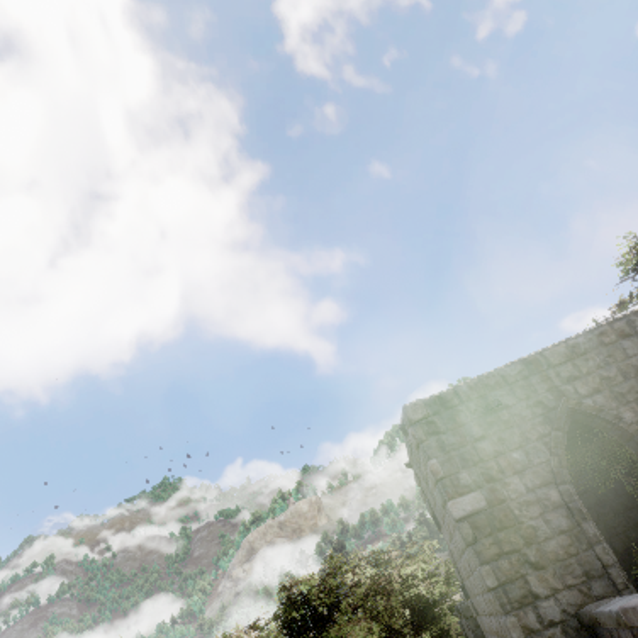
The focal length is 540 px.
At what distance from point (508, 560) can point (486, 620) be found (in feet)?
12.1

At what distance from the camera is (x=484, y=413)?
11110 mm

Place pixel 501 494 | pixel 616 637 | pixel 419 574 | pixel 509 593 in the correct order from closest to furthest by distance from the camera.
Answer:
pixel 616 637, pixel 509 593, pixel 501 494, pixel 419 574

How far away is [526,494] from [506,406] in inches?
69.8

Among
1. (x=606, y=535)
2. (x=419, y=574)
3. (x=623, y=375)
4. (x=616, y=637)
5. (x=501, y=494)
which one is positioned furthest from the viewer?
(x=419, y=574)

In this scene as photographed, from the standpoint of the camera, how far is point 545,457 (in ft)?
34.4

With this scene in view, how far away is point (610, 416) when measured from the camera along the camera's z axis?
417 inches

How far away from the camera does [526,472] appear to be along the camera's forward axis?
34.1 ft

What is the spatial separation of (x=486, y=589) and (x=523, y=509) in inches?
62.8

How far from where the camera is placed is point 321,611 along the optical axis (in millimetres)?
20145

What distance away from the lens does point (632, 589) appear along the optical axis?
9.25 m

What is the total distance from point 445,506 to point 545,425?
8.46 ft

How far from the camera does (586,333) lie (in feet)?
38.0

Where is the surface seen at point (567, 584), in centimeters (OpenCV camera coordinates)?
(435, 468, 937)

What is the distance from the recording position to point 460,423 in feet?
36.4

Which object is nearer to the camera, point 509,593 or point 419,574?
point 509,593

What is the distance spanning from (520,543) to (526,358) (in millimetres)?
3746

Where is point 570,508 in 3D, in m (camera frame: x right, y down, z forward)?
(4.63, 3.51, 9.87)

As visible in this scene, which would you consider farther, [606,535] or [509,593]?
[606,535]

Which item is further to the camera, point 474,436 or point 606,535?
point 606,535

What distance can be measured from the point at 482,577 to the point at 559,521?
175 cm

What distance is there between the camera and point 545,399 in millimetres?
11028

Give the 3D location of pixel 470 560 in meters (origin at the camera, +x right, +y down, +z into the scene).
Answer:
(3.03, 4.86, 10.68)
